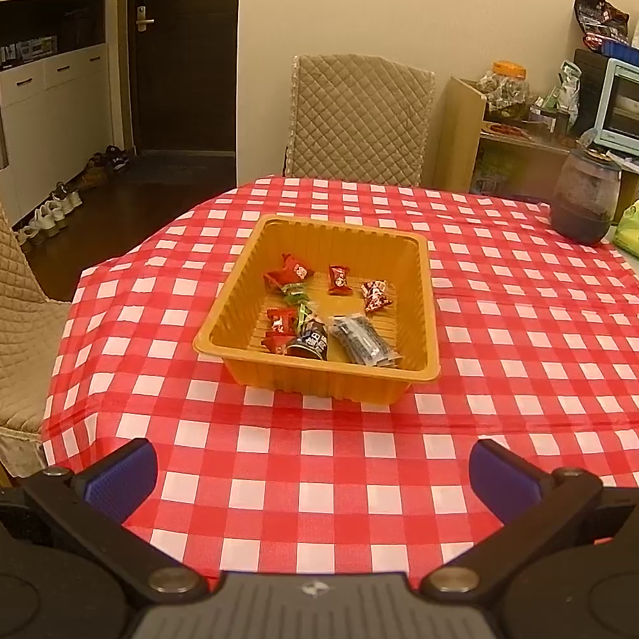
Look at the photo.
For the rectangular orange plastic tray at (x=231, y=333), the stationary target, which direction must the red-and-white checked cloth at (x=559, y=362) be moved horizontally in the image?
=> left
If the gripper fingers can only open to 11 cm, is the rectangular orange plastic tray at (x=231, y=333) too wide to fit between them?
=> yes
